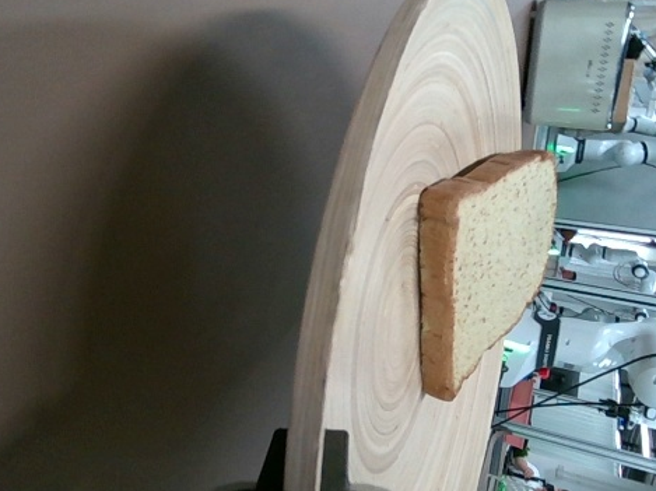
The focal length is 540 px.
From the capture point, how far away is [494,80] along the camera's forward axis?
0.272m

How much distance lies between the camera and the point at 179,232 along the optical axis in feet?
0.660

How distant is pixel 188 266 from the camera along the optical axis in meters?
0.208

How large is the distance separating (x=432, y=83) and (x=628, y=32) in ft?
3.311

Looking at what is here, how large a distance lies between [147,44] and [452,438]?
10.63 inches

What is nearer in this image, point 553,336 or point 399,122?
point 399,122

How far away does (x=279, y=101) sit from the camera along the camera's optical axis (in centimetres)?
25.1

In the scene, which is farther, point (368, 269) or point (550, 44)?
point (550, 44)

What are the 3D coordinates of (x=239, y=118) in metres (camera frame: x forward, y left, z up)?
(0.225, 0.036, 0.052)

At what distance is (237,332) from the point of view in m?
0.247

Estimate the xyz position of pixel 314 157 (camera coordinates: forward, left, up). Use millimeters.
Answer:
(293, 7, 47)

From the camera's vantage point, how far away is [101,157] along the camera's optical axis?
0.163m

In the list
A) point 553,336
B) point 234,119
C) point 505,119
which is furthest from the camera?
point 553,336

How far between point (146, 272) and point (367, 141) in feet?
0.320

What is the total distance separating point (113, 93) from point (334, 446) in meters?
0.122

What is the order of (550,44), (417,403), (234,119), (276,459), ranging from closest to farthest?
(276,459) → (234,119) → (417,403) → (550,44)

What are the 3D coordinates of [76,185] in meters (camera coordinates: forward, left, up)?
(0.157, 0.072, 0.017)

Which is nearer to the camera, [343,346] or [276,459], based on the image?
[276,459]

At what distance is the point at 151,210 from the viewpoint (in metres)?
0.186

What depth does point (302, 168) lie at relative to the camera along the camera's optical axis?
283 millimetres

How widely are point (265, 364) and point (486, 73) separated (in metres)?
0.181

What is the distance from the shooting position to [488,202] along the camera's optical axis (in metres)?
0.257

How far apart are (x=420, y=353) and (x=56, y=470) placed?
0.563ft
